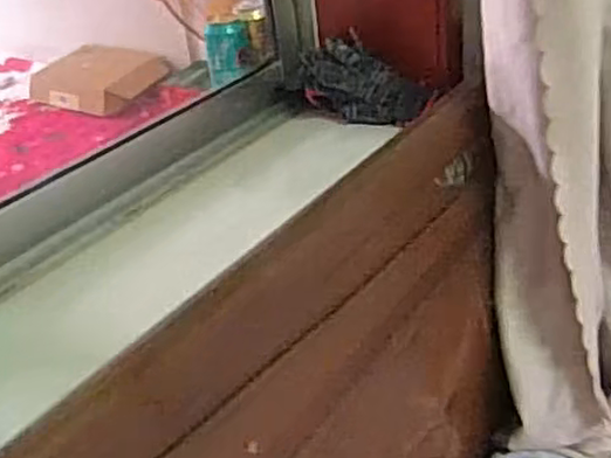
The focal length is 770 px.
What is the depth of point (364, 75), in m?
1.08
